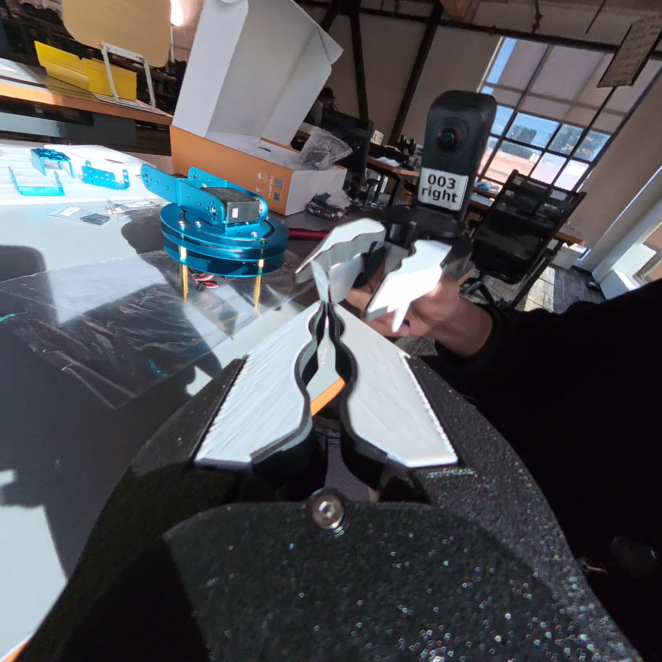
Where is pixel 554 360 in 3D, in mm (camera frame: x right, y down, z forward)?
(257, 34, 320)

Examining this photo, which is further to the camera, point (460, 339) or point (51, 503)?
point (460, 339)

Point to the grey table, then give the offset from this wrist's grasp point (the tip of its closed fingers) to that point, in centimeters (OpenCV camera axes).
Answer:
(53,465), offset (-14.8, 8.7, -0.4)

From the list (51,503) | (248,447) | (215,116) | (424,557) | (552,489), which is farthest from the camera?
(215,116)

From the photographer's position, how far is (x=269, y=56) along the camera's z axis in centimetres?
61.4

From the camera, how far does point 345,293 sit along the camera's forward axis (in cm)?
23.3

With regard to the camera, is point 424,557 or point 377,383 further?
point 377,383

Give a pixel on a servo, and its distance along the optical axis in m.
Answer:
(222, 222), 0.250 m

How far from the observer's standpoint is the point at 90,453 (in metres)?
0.158

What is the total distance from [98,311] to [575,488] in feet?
1.437

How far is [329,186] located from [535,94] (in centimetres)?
628.9

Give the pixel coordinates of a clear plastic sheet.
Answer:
[107,304]

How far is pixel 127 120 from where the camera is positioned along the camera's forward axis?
1093 millimetres

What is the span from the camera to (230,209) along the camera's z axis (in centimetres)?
24.9

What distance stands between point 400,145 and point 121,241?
4.672m

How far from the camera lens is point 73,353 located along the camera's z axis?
20.3 cm

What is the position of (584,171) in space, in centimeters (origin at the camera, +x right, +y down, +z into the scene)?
(416.3, -262.4, 456.0)

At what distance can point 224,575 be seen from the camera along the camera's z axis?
0.043 meters

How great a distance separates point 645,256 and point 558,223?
353.8cm

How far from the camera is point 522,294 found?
230.8cm
